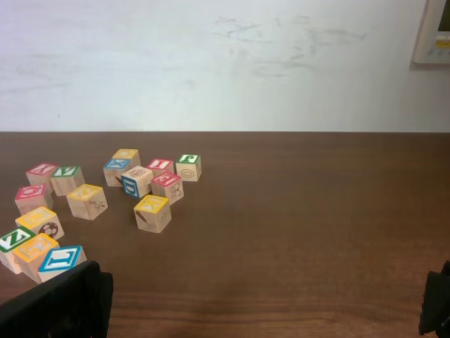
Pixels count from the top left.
By how much should the gripper move forward to bring its tips level with the green-faced cube at pixel (x=7, y=242)?
[A] 0.167 meters [B] 0.283 meters [C] 0.480 meters [D] 0.813 meters
[A]
Is the target, the red-faced cube at pixel (x=33, y=197), left or right of where the fingers are?
[A] right [B] left
[B]
Quick one: fingertip distance to the blue-faced cube at pixel (x=64, y=257)?
[A] 0.141 meters [B] 0.263 meters
[B]
